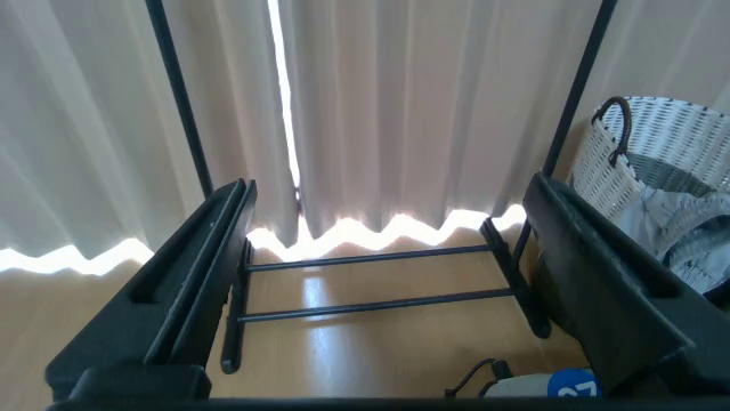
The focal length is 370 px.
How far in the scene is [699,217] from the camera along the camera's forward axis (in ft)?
1.562

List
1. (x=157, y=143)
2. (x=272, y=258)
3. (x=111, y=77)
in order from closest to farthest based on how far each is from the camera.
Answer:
1. (x=111, y=77)
2. (x=157, y=143)
3. (x=272, y=258)

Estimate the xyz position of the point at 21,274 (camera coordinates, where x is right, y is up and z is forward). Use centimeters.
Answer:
(-96.7, -20.7, 107.6)

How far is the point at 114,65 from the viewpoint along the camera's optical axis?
0.778m

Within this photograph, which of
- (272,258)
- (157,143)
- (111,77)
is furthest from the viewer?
(272,258)

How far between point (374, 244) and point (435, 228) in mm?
195

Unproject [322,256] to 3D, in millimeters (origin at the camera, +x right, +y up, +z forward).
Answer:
(-110, -156, 1107)

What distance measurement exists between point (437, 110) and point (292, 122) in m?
0.352

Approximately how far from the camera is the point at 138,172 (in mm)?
938

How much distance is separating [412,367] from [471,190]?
548 millimetres

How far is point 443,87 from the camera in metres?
0.882

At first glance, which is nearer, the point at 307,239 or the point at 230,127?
the point at 230,127

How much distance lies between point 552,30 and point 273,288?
3.039 feet

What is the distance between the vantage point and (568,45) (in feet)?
2.852

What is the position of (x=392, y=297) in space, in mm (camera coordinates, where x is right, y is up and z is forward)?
(87, -249, 994)

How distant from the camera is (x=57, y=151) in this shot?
909 millimetres

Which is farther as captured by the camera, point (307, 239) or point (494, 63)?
point (307, 239)

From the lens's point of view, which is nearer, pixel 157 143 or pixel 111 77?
pixel 111 77

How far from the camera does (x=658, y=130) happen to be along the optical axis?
0.921 m

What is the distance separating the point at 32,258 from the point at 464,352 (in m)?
1.228

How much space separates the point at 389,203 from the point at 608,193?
56.6 cm

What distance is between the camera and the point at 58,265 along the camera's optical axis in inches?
42.98

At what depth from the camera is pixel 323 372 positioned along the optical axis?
2.758 feet
